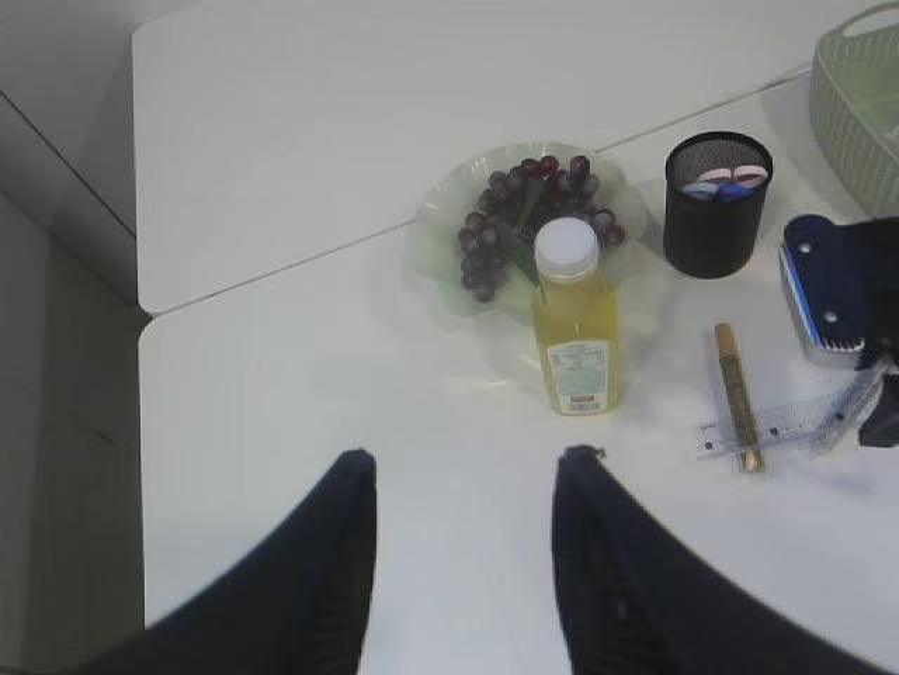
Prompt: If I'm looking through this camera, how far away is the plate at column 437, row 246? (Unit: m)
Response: Depth: 0.676 metres.

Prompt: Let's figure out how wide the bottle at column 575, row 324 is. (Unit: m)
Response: The bottle at column 575, row 324: about 0.060 metres.

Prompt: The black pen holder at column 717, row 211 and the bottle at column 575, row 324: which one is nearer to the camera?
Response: Closer: the bottle

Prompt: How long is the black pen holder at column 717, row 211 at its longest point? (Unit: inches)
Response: Roughly 5.0 inches at its longest.

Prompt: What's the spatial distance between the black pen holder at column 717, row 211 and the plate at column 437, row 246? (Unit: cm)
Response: ~25.7 centimetres

